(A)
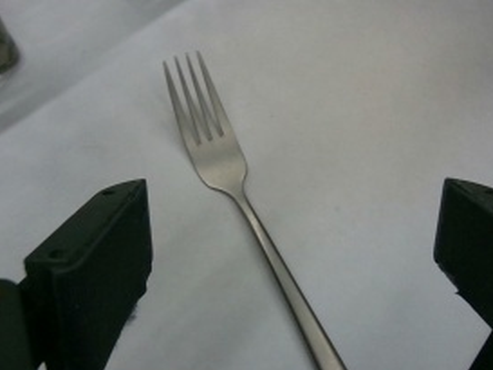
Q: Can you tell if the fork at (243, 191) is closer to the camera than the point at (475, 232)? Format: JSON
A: {"answer": false}
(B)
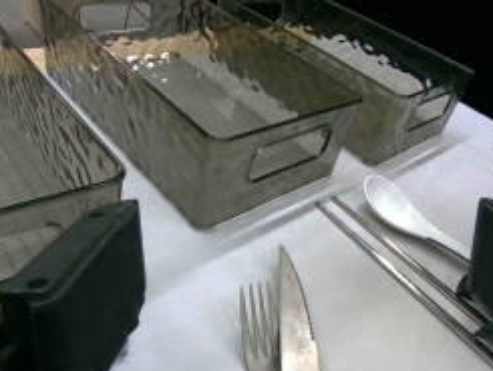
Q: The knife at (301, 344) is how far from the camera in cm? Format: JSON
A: {"answer_cm": 23.4}
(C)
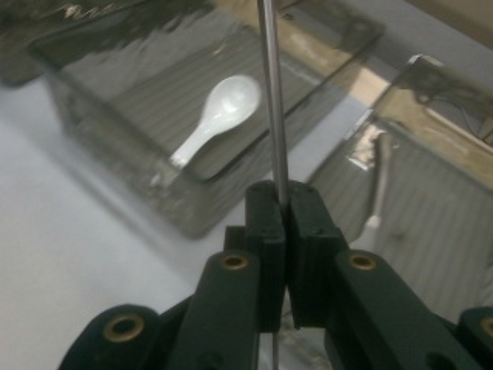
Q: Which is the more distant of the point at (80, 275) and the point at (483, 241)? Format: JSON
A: {"answer": "point at (483, 241)"}
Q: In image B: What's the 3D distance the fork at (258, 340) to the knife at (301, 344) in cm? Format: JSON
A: {"answer_cm": 2.4}
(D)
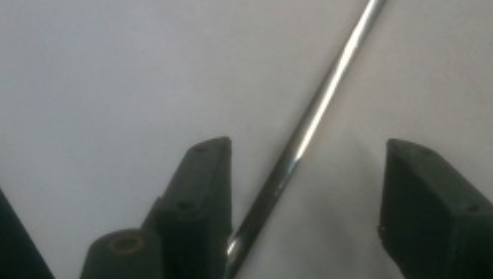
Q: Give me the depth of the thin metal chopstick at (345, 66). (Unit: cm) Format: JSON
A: {"answer_cm": 11.8}
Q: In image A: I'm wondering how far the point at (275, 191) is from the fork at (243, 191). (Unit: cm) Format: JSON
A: {"answer_cm": 1.6}
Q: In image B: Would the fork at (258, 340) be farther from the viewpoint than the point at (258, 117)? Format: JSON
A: {"answer": false}
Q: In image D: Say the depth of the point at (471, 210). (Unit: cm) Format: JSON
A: {"answer_cm": 6.6}
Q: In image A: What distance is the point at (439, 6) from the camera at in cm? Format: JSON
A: {"answer_cm": 23.9}
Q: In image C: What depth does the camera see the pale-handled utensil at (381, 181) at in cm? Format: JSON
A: {"answer_cm": 30.8}
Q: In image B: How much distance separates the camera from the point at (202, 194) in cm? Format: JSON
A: {"answer_cm": 28.5}
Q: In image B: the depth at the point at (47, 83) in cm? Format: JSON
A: {"answer_cm": 27.3}
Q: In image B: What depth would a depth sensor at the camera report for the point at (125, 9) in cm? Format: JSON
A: {"answer_cm": 45.5}
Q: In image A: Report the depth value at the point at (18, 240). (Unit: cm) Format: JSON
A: {"answer_cm": 16.2}
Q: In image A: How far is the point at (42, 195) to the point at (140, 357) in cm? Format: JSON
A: {"answer_cm": 7.8}
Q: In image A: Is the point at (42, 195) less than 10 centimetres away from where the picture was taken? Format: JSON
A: {"answer": false}
